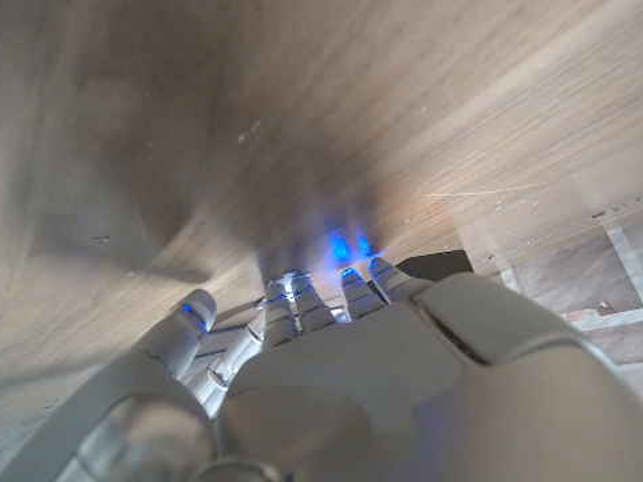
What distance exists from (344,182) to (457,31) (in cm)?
5.4

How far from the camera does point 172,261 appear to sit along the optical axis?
0.128 m

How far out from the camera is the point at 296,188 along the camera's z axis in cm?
10.4

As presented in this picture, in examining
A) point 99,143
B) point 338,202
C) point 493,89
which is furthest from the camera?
point 338,202

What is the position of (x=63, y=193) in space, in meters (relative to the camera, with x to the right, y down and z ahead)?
(-0.065, -0.011, 0.075)

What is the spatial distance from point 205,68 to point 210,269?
10.7 cm

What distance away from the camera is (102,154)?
67mm

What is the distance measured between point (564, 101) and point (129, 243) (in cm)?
15.5

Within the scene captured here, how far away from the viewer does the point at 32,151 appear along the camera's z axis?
62mm

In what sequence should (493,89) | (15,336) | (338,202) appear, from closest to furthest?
(493,89) → (338,202) → (15,336)

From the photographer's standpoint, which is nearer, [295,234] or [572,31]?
[572,31]

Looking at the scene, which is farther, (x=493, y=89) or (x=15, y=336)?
(x=15, y=336)

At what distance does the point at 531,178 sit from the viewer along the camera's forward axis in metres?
0.165

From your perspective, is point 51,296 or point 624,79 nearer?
point 624,79

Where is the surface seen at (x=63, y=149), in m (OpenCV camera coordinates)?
(-0.055, -0.018, 0.064)

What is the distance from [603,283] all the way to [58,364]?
74.0 centimetres

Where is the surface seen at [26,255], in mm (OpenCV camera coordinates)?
(-94, 4, 94)

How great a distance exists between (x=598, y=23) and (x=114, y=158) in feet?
0.391

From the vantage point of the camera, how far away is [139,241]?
0.105 meters

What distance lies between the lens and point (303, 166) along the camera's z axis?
0.093m

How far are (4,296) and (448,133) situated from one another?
0.172 metres

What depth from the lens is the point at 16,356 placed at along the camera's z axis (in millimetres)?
182

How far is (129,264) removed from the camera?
0.119 m
